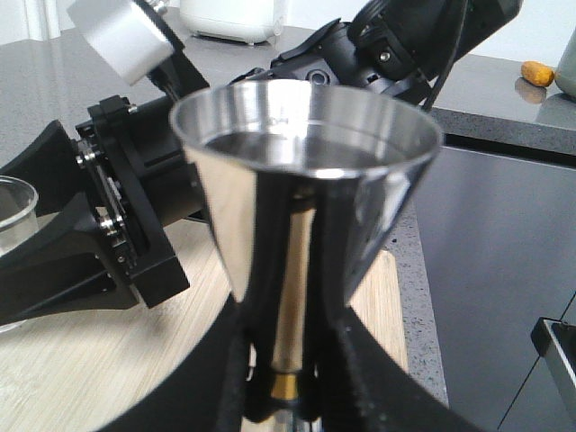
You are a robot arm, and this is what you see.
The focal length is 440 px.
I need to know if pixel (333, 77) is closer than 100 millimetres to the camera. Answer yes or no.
No
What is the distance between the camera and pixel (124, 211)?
The depth is 201 millimetres.
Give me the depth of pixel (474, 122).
Around 709 millimetres.
